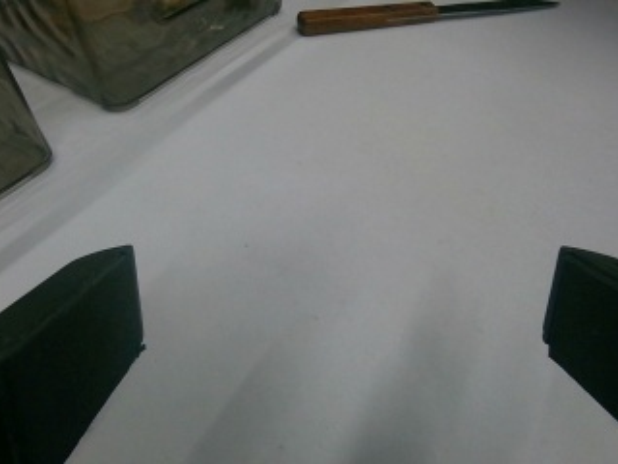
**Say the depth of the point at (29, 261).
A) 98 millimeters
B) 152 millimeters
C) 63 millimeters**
B)

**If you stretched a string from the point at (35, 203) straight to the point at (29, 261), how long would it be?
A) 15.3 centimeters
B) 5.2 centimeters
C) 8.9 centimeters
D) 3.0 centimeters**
D)

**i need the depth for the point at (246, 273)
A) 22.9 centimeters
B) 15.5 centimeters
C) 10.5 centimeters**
B)

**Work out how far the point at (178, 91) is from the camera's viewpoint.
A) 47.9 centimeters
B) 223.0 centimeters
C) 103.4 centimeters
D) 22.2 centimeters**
D)

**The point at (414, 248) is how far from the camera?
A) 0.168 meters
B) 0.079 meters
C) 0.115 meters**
A)

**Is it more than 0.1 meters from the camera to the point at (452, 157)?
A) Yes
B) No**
A)

